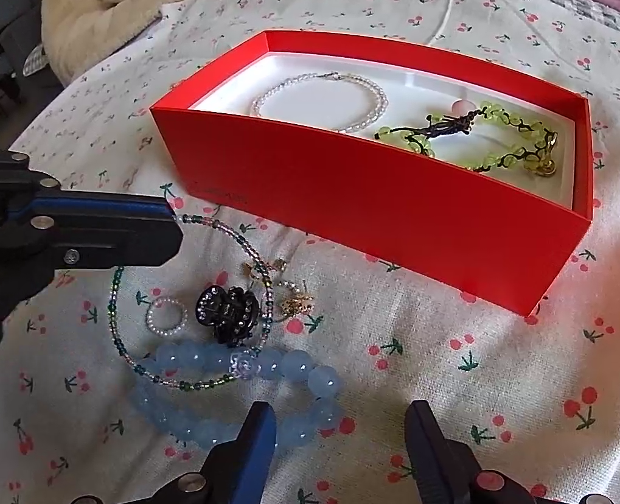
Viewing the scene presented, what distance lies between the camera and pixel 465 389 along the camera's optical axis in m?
0.11

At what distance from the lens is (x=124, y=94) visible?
0.31 metres

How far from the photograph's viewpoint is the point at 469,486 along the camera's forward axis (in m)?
0.07

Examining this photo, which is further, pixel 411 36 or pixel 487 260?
pixel 411 36

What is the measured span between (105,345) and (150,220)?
76 millimetres

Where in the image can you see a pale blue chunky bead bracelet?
[218, 367]

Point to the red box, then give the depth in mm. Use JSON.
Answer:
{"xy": [371, 204], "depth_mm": 131}

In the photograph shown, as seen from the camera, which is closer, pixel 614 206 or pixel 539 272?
pixel 539 272

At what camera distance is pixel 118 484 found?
109mm

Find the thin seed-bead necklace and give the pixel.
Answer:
[252, 252]

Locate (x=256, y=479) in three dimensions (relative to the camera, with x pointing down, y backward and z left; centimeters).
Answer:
(5.7, -8.2, 1.5)

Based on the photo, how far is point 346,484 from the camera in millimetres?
104

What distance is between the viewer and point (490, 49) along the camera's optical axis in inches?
10.00

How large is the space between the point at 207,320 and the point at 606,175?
214mm

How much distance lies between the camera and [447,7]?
0.924 feet

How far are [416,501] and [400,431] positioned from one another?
25 millimetres

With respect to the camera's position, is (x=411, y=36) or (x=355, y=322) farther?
(x=411, y=36)

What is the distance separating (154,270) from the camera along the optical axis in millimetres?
170

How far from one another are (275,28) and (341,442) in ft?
1.08

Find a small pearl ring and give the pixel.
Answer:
[165, 315]

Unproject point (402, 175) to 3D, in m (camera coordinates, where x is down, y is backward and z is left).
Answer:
(-0.025, -0.113, -0.028)
